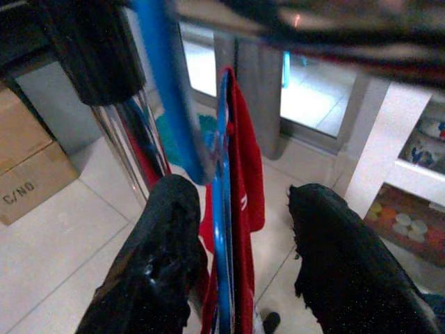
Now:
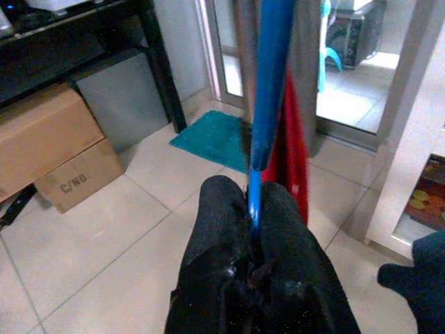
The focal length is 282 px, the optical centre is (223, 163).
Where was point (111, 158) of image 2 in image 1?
[62, 163]
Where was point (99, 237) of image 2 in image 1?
[51, 252]
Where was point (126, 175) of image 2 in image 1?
[80, 179]
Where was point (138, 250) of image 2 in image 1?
[94, 266]
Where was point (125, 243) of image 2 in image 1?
[79, 258]
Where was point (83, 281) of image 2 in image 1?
[31, 303]
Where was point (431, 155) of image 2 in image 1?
[384, 183]
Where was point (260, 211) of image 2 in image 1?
on the gripper
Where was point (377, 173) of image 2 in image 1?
[337, 178]
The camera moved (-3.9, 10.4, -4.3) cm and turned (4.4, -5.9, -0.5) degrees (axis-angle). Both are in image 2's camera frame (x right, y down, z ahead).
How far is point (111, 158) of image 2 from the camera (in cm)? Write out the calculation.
Match in image 1: (62, 163)
Lens distortion: small
With the camera's turn undone = (62, 163) rotated by (-4.4, 5.9, 0.5) degrees = (98, 183)
Parallax in y = 183 - 158 = 25 px
Pixels from centre = 183 - 163 = 20 px
Depth = (focal length × move down - pixels from centre × move ahead) / parallax = (282 × 10.4 - 20 × (-4.3)) / 25 = (2932.8 - (-86)) / 25 = 3018.8 / 25 = 120.8 cm
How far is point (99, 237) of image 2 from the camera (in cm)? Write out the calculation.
Match in image 1: (51, 252)
Lens distortion: small
With the camera's turn undone = (51, 252) rotated by (-4.4, 5.9, 0.5) degrees = (84, 269)
Parallax in y = 269 - 237 = 32 px
Pixels from centre = 269 - 163 = 106 px
Depth = (focal length × move down - pixels from centre × move ahead) / parallax = (282 × 10.4 - 106 × (-4.3)) / 32 = (2932.8 - (-455.8)) / 32 = 3388.6 / 32 = 105.9 cm
